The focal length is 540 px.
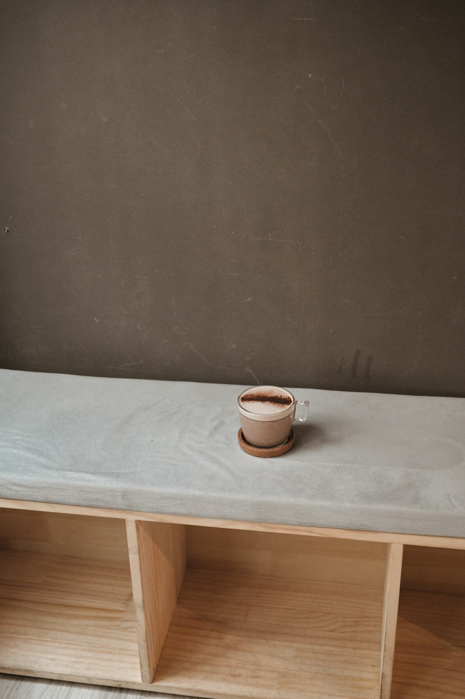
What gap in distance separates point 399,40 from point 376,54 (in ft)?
0.18

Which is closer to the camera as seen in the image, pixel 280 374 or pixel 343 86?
pixel 343 86

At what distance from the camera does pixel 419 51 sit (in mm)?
1248

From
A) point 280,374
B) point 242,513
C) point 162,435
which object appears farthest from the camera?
point 280,374

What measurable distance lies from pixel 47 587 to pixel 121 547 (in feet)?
0.80

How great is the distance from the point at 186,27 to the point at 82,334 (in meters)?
0.86

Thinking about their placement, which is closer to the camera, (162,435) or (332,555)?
(162,435)

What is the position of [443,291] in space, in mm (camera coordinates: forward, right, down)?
(1398, 545, -150)

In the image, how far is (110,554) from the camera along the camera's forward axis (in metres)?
1.75

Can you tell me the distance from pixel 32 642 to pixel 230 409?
0.83 m

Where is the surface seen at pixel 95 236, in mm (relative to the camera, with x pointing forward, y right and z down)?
(1499, -380, -314)

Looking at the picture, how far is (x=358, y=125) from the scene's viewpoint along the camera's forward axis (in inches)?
51.7

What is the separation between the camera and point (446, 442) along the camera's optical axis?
49.5 inches

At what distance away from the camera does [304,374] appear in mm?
1531

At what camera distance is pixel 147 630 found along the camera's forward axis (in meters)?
1.29

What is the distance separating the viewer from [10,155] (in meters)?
1.47

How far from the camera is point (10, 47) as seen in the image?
138 cm

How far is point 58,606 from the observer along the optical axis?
159 centimetres

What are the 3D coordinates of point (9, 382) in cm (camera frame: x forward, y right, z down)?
(156, -64, 9)

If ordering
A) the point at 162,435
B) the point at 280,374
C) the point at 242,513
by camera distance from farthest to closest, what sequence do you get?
the point at 280,374 > the point at 162,435 > the point at 242,513

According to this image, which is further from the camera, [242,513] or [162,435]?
[162,435]

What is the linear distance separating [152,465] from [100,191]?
29.5 inches

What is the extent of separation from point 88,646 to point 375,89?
1590 millimetres
